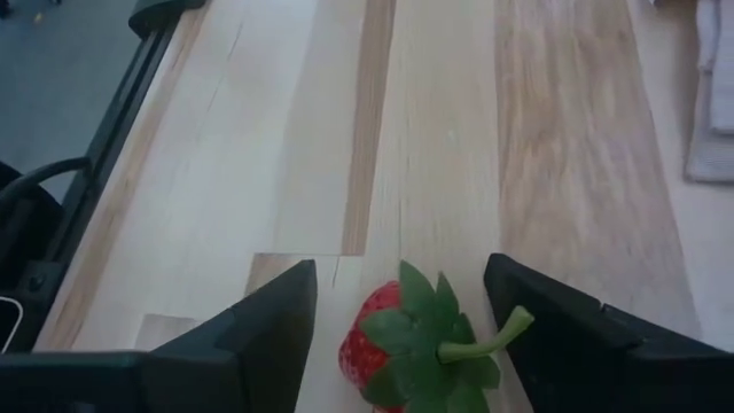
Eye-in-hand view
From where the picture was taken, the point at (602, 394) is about 6.2 cm away.
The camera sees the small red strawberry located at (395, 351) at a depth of 9.3 cm.
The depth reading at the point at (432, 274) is 11.8 cm.
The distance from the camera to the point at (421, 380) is 9.1 cm.
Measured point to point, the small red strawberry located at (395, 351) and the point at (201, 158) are 11.5 cm apart.
